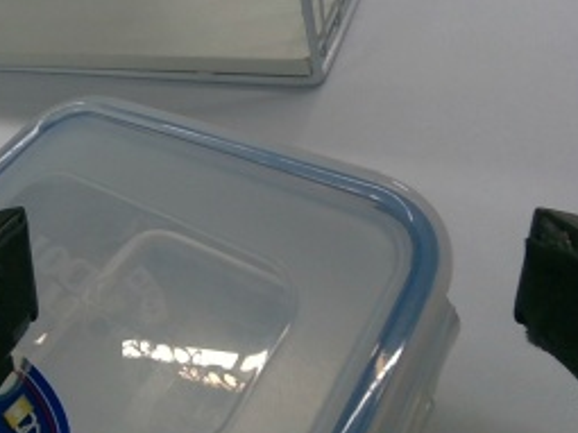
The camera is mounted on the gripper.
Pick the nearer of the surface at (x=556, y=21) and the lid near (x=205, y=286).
the lid near (x=205, y=286)

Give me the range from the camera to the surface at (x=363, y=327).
6.1 inches

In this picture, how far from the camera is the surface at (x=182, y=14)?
10.4 inches

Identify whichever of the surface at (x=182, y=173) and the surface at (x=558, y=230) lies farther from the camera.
the surface at (x=182, y=173)

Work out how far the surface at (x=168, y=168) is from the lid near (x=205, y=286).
2.6 inches

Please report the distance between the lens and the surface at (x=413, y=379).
5.7 inches

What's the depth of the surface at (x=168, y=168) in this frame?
8.5 inches

